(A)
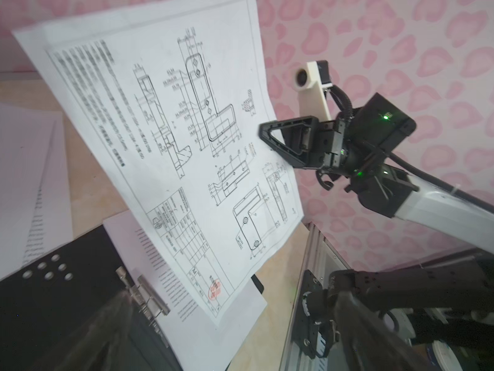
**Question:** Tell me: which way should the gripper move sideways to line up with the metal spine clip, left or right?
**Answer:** left

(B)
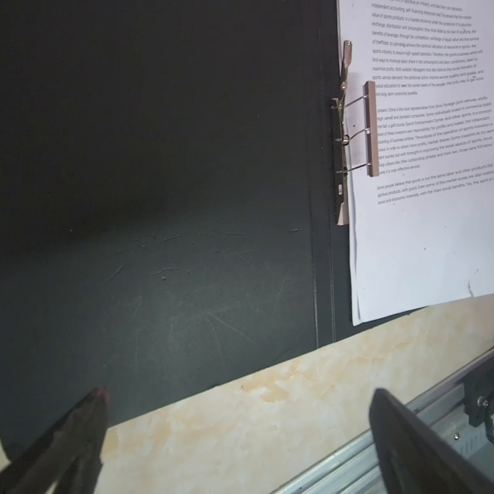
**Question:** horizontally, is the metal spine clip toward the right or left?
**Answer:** right

